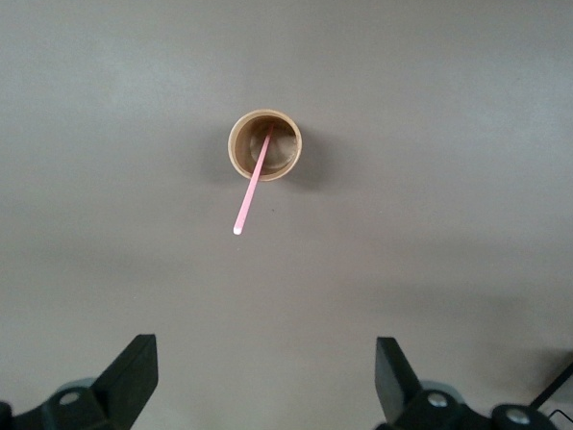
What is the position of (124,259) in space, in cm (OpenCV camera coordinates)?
(-25.4, 6.9, 58.8)

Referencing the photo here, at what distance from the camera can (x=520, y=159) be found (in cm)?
52.0

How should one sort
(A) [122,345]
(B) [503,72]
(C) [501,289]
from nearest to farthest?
(B) [503,72], (C) [501,289], (A) [122,345]

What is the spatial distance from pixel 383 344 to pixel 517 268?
0.52 meters

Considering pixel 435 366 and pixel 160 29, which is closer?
pixel 160 29

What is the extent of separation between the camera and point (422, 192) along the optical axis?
53.8cm

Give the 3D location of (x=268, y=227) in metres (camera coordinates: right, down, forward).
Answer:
(-0.026, 0.019, 0.563)

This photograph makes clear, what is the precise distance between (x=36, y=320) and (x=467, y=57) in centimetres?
77.7

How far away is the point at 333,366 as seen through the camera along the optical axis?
598mm

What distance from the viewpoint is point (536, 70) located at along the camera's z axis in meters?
0.50

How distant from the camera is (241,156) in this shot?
0.46 metres

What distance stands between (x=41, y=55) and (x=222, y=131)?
0.928ft

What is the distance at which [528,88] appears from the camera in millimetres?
502

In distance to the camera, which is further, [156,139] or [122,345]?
[122,345]

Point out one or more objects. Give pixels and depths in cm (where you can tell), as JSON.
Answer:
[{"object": "tan cup", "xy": [282, 153], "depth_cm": 53.4}, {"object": "chopstick", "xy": [251, 189]}]

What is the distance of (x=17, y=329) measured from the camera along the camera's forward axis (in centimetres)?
62.2

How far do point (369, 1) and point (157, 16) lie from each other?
0.29m

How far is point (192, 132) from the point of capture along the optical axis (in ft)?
1.79
